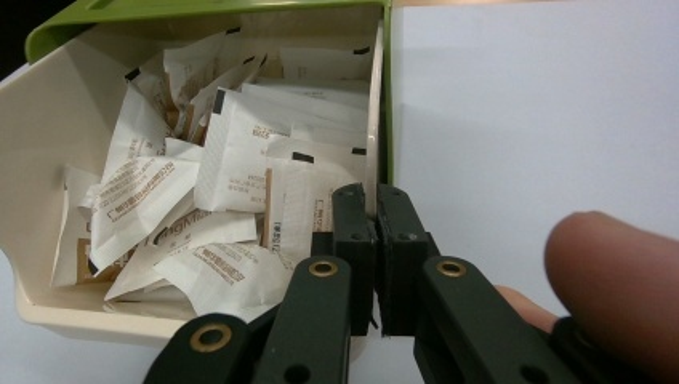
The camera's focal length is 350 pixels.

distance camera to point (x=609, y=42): 0.294m
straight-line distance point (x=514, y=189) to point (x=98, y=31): 0.232m
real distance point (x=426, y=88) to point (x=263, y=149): 0.192m
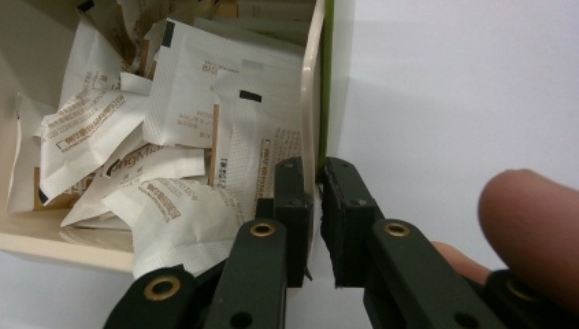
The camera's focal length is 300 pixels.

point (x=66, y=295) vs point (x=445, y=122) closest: point (x=66, y=295)
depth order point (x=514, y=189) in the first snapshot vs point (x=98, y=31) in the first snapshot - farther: point (x=514, y=189) in the first snapshot
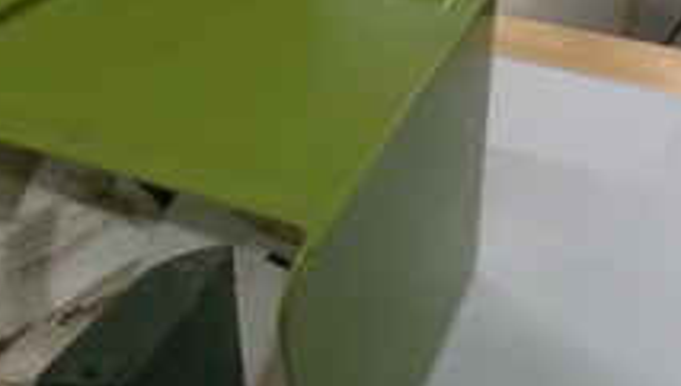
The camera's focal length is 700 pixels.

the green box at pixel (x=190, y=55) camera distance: 0.189m
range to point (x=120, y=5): 0.214m
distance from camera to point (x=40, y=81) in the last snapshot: 0.183m
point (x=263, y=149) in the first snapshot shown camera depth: 0.140m
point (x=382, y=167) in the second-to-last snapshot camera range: 0.185m
